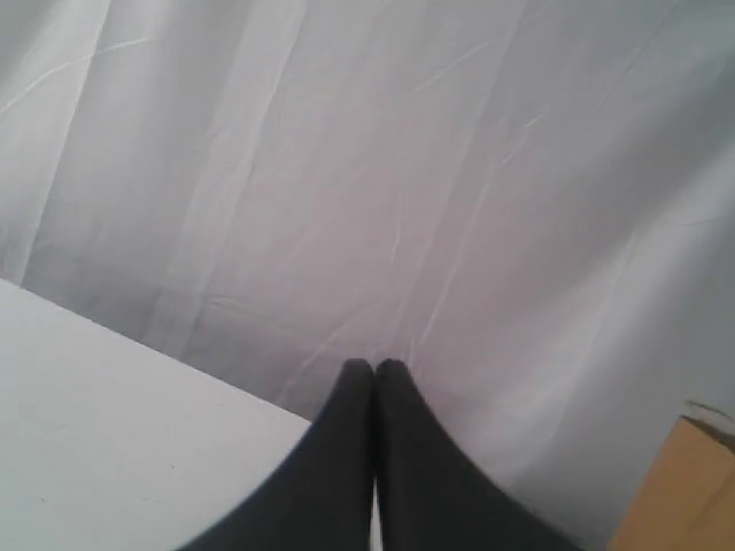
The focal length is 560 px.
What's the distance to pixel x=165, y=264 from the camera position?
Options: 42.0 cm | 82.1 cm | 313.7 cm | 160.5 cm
82.1 cm
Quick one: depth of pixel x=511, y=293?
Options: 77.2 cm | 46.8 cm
77.2 cm
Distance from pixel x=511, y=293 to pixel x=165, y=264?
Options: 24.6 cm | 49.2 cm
49.2 cm
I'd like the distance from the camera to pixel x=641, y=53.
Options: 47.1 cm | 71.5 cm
71.5 cm
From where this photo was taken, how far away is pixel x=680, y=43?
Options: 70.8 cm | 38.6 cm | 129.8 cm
70.8 cm
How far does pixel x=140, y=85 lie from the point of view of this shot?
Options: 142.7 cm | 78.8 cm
78.8 cm
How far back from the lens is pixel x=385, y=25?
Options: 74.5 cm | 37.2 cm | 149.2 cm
74.5 cm
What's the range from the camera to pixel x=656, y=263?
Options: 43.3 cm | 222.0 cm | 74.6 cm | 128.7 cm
74.6 cm
